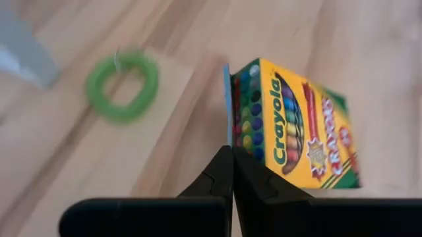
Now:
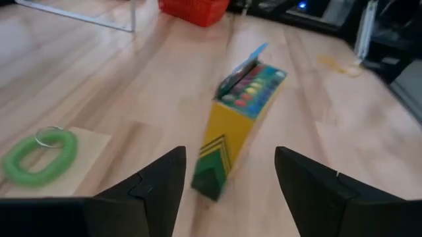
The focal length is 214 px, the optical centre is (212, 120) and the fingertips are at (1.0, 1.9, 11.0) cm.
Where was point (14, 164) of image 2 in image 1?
[97, 91]
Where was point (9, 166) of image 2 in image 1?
[92, 93]
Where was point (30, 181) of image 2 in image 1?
[116, 116]
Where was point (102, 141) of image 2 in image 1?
[184, 76]
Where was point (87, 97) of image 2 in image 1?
[162, 4]
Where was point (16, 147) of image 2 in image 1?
[95, 69]
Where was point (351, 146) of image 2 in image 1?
out of view
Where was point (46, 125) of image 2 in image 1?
[120, 40]
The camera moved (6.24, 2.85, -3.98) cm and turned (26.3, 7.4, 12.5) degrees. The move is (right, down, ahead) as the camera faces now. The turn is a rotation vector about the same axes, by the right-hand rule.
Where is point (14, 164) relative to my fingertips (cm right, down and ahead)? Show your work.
Same point in image 1: (97, 91)
Lens distortion: small
Without the rotation = (97, 91) rotated by (-26.3, -7.4, -12.5) degrees = (55, 228)
Shift in y = 228 − 164 = 64 px
Pixels from centre = 228 − 120 = 108 px
Depth = (focal length × move down − pixels from centre × move ahead) / shift = (214 × 2.85 − 108 × (-3.98)) / 64 = (609.9 − (-429.84)) / 64 = 1039.74 / 64 = 16.2 cm
Right of the camera ≈ -15.2 cm
Down from the camera ≈ 3.4 cm
From the fingertips = (right, down, depth) − fingertips = (-15.2, 3.4, 16.2) − (1.0, 1.9, 11.0) = (-16.2, 1.5, 5.2) cm
Between the fingers? no
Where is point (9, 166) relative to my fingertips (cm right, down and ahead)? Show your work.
Same point in image 1: (92, 93)
Lens distortion: small
Without the rotation = (92, 93) rotated by (-26.3, -7.4, -12.5) degrees = (48, 232)
Shift in y = 232 − 166 = 66 px
Pixels from centre = 232 − 120 = 112 px
Depth = (focal length × move down − pixels from centre × move ahead) / shift = (214 × 2.85 − 112 × (-3.98)) / 66 = (609.9 − (-445.76)) / 66 = 1055.66 / 66 = 16.0 cm
Right of the camera ≈ -15.4 cm
Down from the camera ≈ 3.5 cm
From the fingertips = (right, down, depth) − fingertips = (-15.4, 3.5, 16.0) − (1.0, 1.9, 11.0) = (-16.4, 1.6, 5.0) cm
Between the fingers? no
